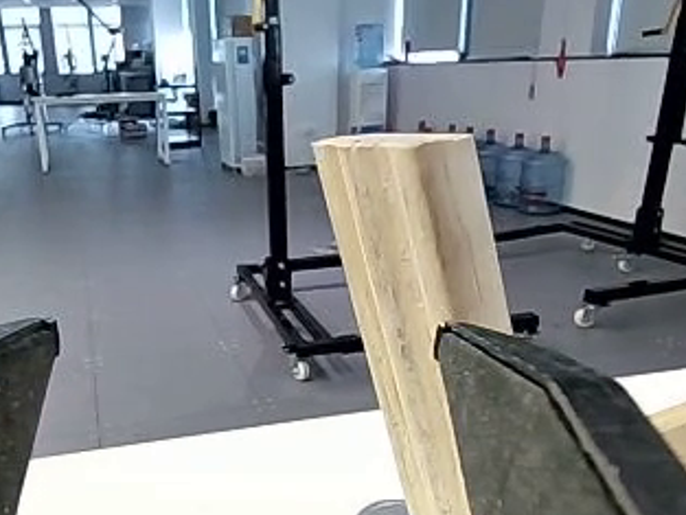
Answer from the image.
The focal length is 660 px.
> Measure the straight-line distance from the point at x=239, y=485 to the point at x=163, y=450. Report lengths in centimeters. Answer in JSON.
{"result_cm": 6.6}
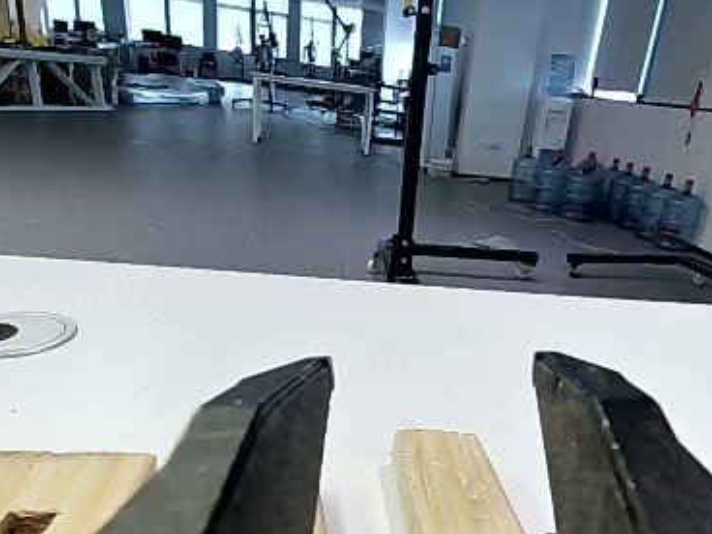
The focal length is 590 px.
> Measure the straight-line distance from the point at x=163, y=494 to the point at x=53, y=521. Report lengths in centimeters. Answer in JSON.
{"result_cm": 13.6}
